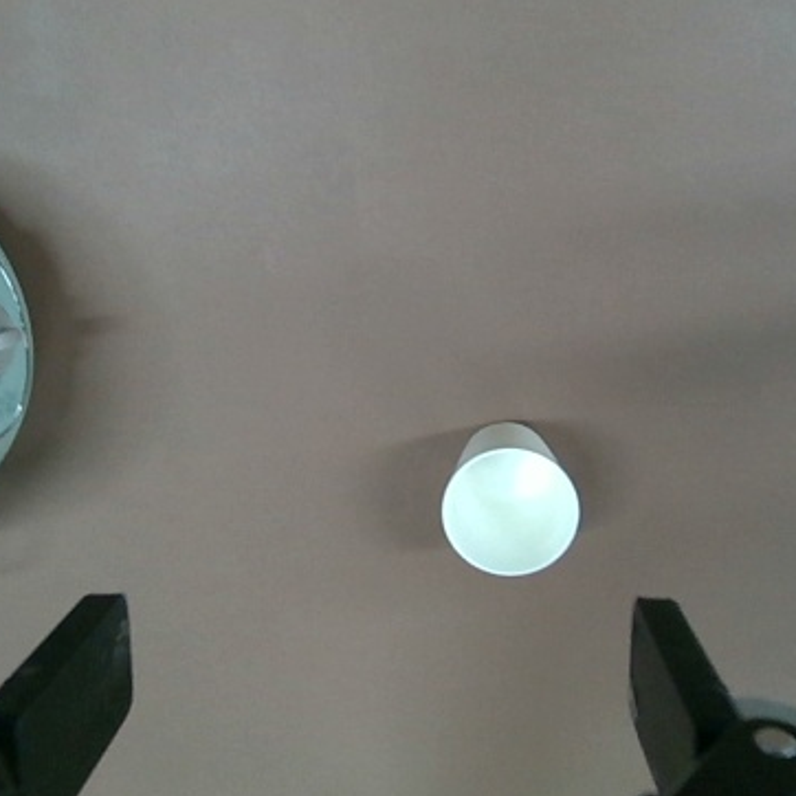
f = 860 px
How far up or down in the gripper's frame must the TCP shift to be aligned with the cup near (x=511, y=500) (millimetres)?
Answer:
down: 65
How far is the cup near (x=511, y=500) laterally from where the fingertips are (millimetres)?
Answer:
right: 53
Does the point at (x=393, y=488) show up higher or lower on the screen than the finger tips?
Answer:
higher
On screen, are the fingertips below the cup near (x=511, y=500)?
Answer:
yes
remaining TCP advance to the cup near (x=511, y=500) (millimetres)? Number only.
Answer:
310
